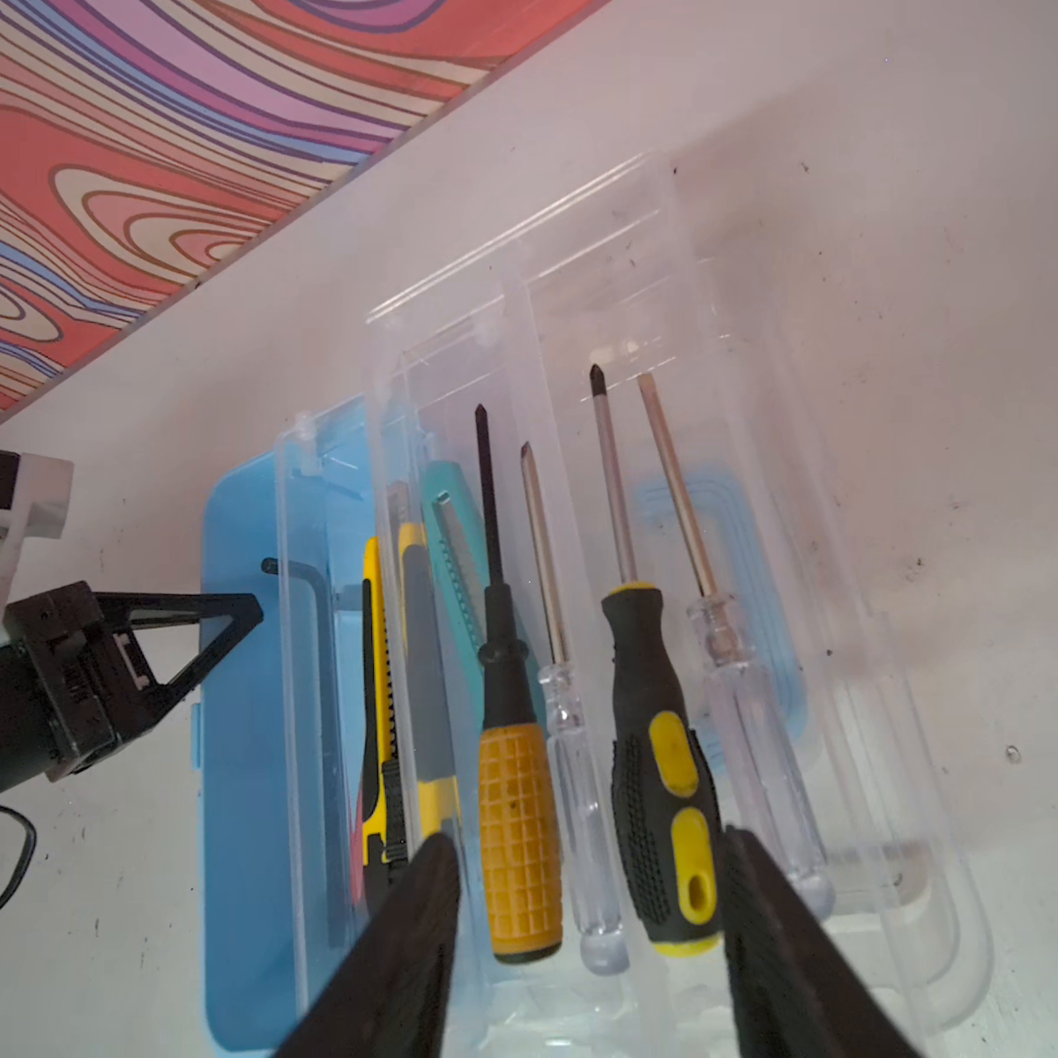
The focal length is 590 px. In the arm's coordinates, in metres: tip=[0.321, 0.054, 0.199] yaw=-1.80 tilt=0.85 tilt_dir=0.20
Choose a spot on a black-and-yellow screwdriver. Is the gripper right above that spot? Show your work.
Black-and-yellow screwdriver: pixel (659, 778)
Going straight down, the gripper lands at: (663, 815)
Error right in the picture ≈ -0.001 m
Error up in the picture ≈ 0.007 m
Picture right, in the arm's axes = (cos(yaw), sin(yaw)) = (cos(-1.80), sin(-1.80)) = (-0.227, -0.974)
Picture up, in the arm's axes = (-sin(yaw), cos(yaw)) = (0.974, -0.227)
Move = error right × picture right + error up × picture up = -0.001 × (-0.227, -0.974) + 0.007 × (0.974, -0.227) = (0.007, -0.001) m
Goal = tip + move = (0.321, 0.054) + (0.007, -0.001) = (0.328, 0.053) m
Length of the move = √(0.007² + (-0.001)²) = 0.007 m
Lined up (within 0.02 m)? 0.007 < 0.02, so yes
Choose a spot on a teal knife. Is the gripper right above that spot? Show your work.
Teal knife: pixel (451, 549)
Going straight down, the gripper lands at: (663, 815)
Error right in the picture ≈ -0.103 m
Error up in the picture ≈ 0.083 m
Picture right, in the arm's axes = (cos(yaw), sin(yaw)) = (cos(-1.80), sin(-1.80)) = (-0.227, -0.974)
Picture up, in the arm's axes = (-sin(yaw), cos(yaw)) = (0.974, -0.227)
Move = error right × picture right + error up × picture up = -0.103 × (-0.227, -0.974) + 0.083 × (0.974, -0.227) = (0.104, 0.081) m
Goal = tip + move = (0.321, 0.054) + (0.104, 0.081) = (0.425, 0.135) m
Length of the move = √(0.104² + 0.081²) = 0.132 m
Lined up (within 0.02 m)? 0.132 ≥ 0.02, so no
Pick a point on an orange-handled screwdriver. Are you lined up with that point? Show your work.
Orange-handled screwdriver: pixel (516, 825)
Going straight down, the gripper lands at: (663, 815)
Error right in the picture ≈ -0.046 m
Error up in the picture ≈ -0.007 m
Picture right, in the arm's axes = (cos(yaw), sin(yaw)) = (cos(-1.80), sin(-1.80)) = (-0.227, -0.974)
Picture up, in the arm's axes = (-sin(yaw), cos(yaw)) = (0.974, -0.227)
Move = error right × picture right + error up × picture up = -0.046 × (-0.227, -0.974) + (-0.007) × (0.974, -0.227) = (0.004, 0.046) m
Goal = tip + move = (0.321, 0.054) + (0.004, 0.046) = (0.325, 0.100) m
Length of the move = √(0.004² + 0.046²) = 0.046 m
Lined up (within 0.02 m)? 0.046 ≥ 0.02, so no
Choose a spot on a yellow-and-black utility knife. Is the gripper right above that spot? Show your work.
Yellow-and-black utility knife: pixel (375, 777)
Going straight down, the gripper lands at: (663, 815)
Error right in the picture ≈ -0.136 m
Error up in the picture ≈ -0.002 m
Picture right, in the arm's axes = (cos(yaw), sin(yaw)) = (cos(-1.80), sin(-1.80)) = (-0.227, -0.974)
Picture up, in the arm's axes = (-sin(yaw), cos(yaw)) = (0.974, -0.227)
Move = error right × picture right + error up × picture up = -0.136 × (-0.227, -0.974) + (-0.002) × (0.974, -0.227) = (0.029, 0.133) m
Goal = tip + move = (0.321, 0.054) + (0.029, 0.133) = (0.350, 0.187) m
Length of the move = √(0.029² + 0.133²) = 0.136 m
Lined up (within 0.02 m)? 0.136 ≥ 0.02, so no
